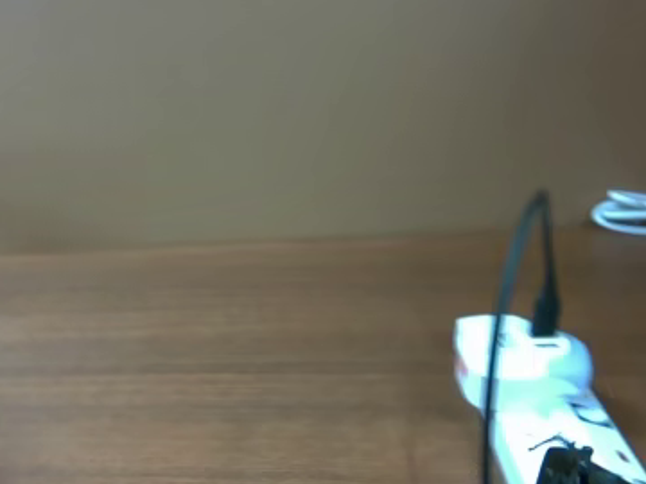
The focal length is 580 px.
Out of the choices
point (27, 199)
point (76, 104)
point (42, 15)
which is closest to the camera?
point (42, 15)

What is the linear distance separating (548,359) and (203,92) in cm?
40.0

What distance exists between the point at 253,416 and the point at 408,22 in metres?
0.39

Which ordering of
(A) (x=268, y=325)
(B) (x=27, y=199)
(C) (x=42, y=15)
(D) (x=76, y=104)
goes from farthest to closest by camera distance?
(B) (x=27, y=199) > (D) (x=76, y=104) > (C) (x=42, y=15) > (A) (x=268, y=325)

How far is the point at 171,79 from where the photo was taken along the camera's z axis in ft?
1.85

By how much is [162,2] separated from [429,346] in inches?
15.34

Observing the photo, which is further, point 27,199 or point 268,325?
point 27,199

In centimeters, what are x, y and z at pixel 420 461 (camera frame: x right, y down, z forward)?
(5.6, 12.8, 34.2)

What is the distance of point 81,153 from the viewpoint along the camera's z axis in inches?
23.22

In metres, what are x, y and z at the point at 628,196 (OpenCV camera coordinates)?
(0.310, -0.046, 0.634)

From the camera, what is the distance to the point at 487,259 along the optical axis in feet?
1.91

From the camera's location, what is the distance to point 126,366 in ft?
1.41

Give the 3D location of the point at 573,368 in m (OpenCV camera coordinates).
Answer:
(0.138, 0.071, 0.338)

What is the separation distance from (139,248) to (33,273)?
115 millimetres

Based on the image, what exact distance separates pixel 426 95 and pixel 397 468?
1.222ft

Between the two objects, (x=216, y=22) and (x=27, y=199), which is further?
(x=27, y=199)

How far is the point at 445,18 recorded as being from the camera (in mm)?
556

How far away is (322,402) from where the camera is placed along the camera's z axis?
1.283 feet

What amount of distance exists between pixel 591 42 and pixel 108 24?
1.482ft

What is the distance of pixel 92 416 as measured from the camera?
37.9 centimetres

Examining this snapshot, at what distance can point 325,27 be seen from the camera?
0.55 metres

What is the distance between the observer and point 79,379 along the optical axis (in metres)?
0.42
